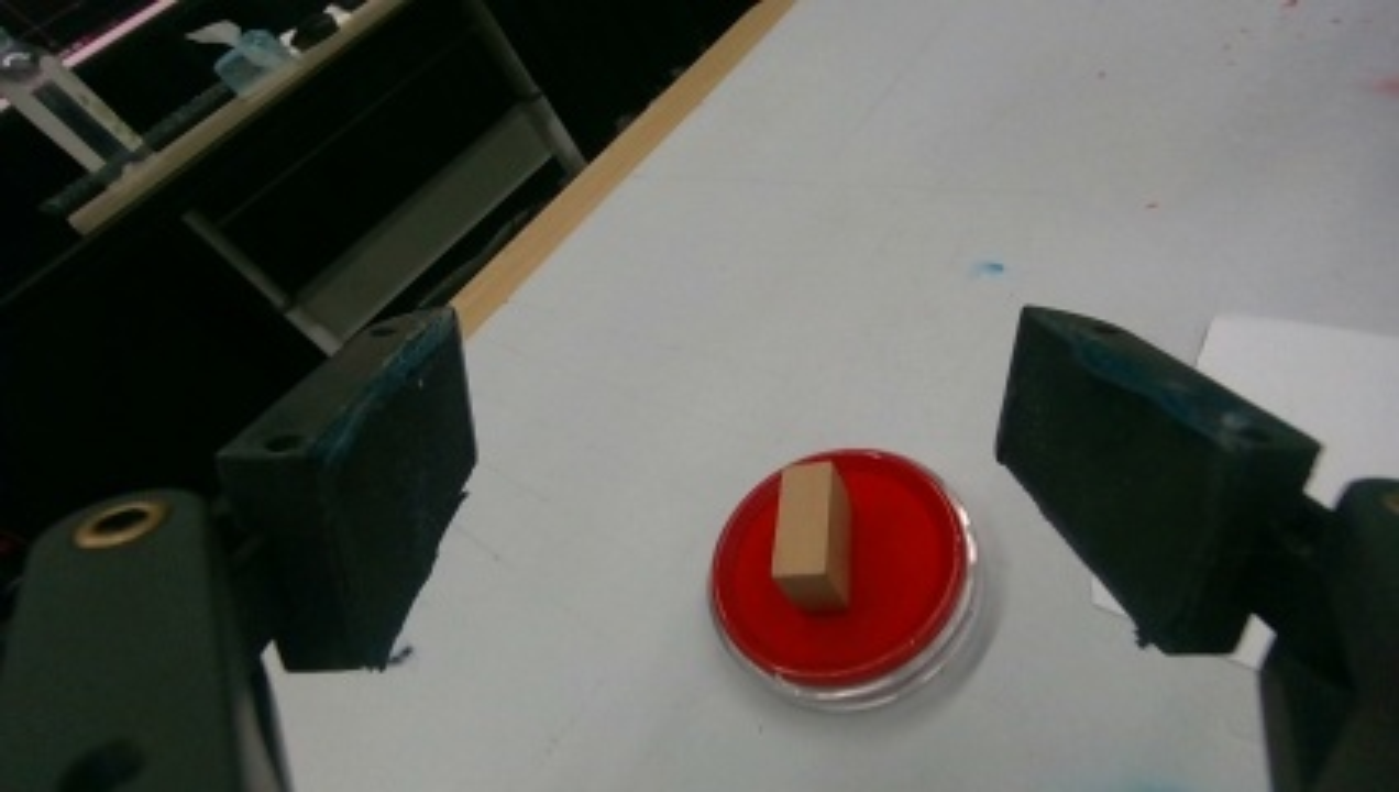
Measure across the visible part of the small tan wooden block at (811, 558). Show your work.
Real span ~ 4.0 cm
Edges: (811, 463), (811, 612)
Span in pixels = 612 - 463 = 149 px
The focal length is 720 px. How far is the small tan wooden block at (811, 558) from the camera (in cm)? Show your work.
Distance from the camera = focal length * real span / span in pixels = 720 * 4.0 / 149 = 19.3 cm
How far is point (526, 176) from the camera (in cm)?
179.6
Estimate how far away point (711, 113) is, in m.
0.480
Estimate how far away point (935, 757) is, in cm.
17.5
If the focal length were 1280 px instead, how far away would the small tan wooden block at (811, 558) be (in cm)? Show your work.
Distance from the camera = focal length * real span / span in pixels = 1280 * 4.0 / 149 = 34.4 cm
